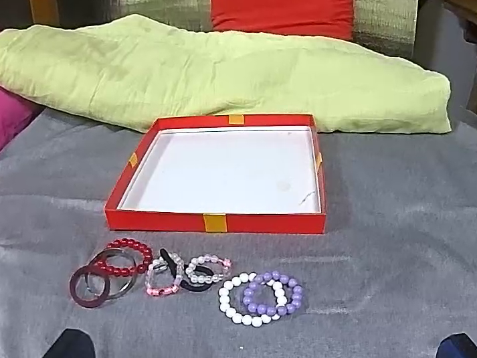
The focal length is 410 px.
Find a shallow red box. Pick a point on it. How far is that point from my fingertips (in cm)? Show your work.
Where the fingertips would meet: at (266, 326), depth ≈ 12.9 cm
Shallow red box: at (205, 174), depth ≈ 58.3 cm
Ahead = object depth - fingertip depth = 58.3 - 12.9 = 45.4 cm
Right of the fingertips ≈ -8.3 cm
Down from the fingertips ≈ -9.1 cm
Total distance = sqrt(ahead^2 + right^2 + down^2) = sqrt(45.4^2 + (-8.3)^2 + (-9.1)^2) = 47.0 cm
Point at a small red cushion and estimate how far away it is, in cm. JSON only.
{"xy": [309, 2], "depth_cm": 102.9}
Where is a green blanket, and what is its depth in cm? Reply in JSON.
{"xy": [130, 71], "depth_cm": 71.1}
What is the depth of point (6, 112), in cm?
68.7
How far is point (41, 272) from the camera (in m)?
0.432
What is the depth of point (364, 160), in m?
0.621
